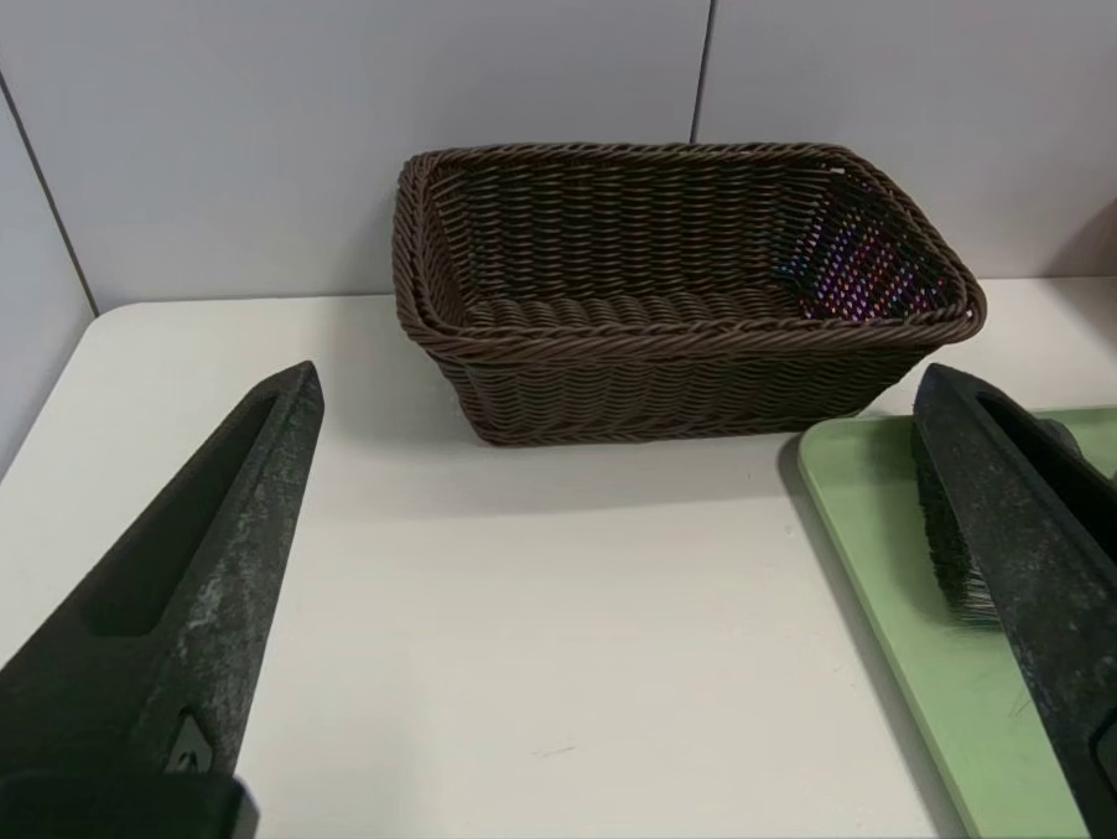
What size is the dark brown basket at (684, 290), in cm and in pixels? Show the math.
Actual size ≈ 29.2 cm
Edge pixels: (397, 300), (971, 276)
Size in the image = sqrt((971 - 397)^2 + (300 - 276)^2) = 575 px
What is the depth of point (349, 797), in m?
0.307
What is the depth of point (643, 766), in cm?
31.8
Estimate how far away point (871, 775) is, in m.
0.318
